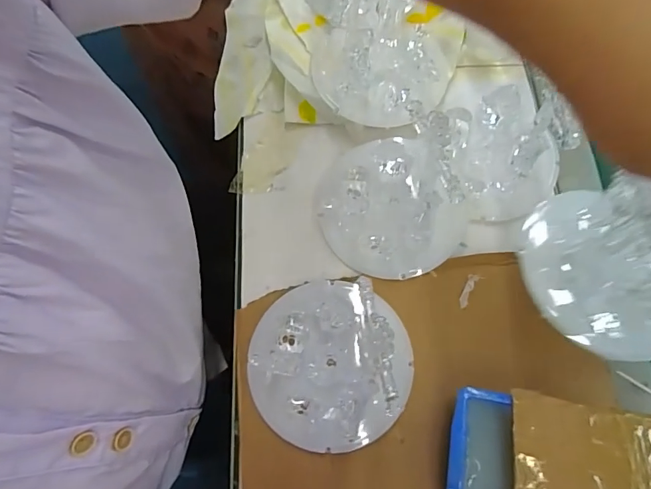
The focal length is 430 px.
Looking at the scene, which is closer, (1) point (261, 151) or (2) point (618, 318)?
(2) point (618, 318)

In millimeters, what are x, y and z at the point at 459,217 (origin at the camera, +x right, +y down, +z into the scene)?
(119, -24, 386)

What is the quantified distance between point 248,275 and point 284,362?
0.088 m

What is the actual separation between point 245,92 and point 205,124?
50.6 centimetres

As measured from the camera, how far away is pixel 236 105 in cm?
44.4

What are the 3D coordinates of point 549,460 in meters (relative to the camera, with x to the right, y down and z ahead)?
(0.142, 0.137, 0.275)

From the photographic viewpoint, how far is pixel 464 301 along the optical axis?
0.367 metres

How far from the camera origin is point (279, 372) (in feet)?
1.121

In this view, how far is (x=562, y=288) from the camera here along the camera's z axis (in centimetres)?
31.8

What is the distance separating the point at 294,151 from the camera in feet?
1.383

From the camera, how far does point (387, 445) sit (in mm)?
339

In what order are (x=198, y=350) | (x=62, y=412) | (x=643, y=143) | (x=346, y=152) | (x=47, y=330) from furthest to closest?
(x=346, y=152) → (x=198, y=350) → (x=62, y=412) → (x=47, y=330) → (x=643, y=143)

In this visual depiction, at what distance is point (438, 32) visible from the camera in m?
0.436

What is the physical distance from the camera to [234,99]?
45.1 centimetres

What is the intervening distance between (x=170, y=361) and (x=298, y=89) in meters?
0.275

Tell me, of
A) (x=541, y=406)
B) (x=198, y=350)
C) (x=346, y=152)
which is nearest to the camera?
(x=541, y=406)

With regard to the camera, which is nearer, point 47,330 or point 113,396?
point 47,330

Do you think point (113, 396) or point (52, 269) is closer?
point (52, 269)

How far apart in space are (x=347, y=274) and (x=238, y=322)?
10.3 cm

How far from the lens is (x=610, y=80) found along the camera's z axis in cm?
16.7

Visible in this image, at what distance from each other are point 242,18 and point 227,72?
0.062 m

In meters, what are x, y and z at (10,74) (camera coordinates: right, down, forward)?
(-0.125, -0.068, 0.173)

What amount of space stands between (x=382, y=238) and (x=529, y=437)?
0.591 feet
